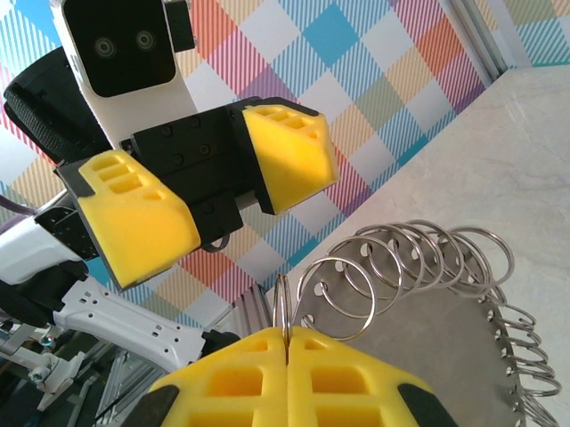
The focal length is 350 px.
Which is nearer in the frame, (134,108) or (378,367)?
(378,367)

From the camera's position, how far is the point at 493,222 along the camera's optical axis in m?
0.49

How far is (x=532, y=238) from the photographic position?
1.412 ft

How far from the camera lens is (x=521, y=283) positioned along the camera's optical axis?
0.40m

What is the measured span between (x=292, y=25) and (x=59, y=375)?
51.62 inches

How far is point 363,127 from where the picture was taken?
0.77 meters

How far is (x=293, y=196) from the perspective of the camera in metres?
0.17

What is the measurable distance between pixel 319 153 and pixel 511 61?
0.82 m

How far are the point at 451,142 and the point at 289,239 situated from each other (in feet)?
1.30

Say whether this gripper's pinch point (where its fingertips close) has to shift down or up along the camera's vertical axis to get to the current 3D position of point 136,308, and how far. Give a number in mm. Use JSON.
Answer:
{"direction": "down", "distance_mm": 94}

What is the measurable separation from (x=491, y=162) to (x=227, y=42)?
51.4cm

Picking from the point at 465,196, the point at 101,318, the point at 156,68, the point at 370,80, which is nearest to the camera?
the point at 156,68

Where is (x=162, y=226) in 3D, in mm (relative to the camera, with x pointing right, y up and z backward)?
(-37, -4, -109)

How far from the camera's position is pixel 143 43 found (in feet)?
0.53

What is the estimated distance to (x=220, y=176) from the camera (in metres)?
0.20

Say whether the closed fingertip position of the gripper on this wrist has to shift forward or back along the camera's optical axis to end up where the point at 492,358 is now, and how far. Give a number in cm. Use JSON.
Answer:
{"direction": "forward", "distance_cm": 7.3}

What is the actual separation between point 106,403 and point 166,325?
675 millimetres

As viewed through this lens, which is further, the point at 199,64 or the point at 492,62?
the point at 492,62

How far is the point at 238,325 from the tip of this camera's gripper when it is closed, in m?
0.70

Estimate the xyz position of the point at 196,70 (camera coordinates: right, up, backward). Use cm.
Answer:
(-16.0, 27.3, -66.0)

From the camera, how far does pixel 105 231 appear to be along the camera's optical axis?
0.11 m

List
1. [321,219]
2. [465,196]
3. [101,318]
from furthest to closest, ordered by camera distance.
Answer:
[321,219]
[465,196]
[101,318]

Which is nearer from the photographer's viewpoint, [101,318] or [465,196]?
[101,318]

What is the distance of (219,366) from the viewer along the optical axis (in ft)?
0.23

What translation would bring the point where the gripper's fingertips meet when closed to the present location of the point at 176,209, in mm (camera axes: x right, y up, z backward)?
(-34, 37, -16)

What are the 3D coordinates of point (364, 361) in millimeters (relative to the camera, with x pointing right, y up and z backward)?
(17, -30, -71)

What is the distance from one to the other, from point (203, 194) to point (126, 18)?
3.49 inches
